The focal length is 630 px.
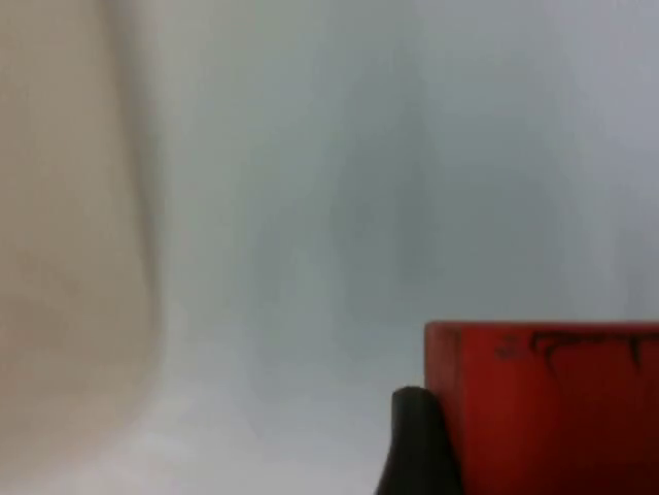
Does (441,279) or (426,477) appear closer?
(426,477)

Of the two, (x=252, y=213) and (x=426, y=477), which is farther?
(x=252, y=213)

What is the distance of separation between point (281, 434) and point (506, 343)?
166 mm

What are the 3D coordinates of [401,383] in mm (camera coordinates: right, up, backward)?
(27, -44, -236)

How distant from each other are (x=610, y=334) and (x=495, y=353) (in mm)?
15

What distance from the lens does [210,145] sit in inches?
10.44

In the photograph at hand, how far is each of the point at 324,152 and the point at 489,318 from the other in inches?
3.65

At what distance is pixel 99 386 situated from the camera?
247mm

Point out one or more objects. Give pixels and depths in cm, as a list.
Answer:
- box (73, 205): 26.3 cm

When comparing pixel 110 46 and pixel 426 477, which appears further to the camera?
pixel 110 46

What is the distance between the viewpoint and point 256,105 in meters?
0.265

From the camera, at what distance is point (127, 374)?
0.249 meters

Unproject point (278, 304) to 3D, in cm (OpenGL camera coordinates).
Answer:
(-2.0, -1.6, -24.8)

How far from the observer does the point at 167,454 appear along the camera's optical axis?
0.245 m

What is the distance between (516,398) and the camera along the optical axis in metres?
0.086

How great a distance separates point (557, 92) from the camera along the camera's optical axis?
244 millimetres

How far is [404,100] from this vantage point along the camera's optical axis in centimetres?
25.4

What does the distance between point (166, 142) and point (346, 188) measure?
0.081m
